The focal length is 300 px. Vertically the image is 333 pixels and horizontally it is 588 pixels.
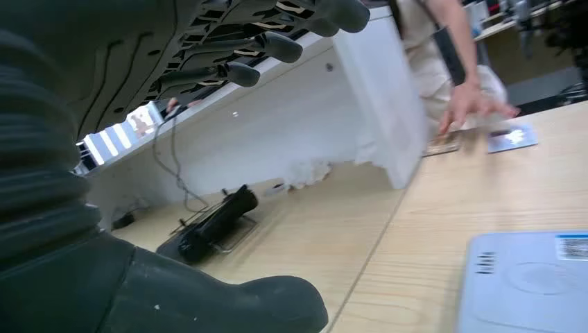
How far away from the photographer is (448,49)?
0.336 m
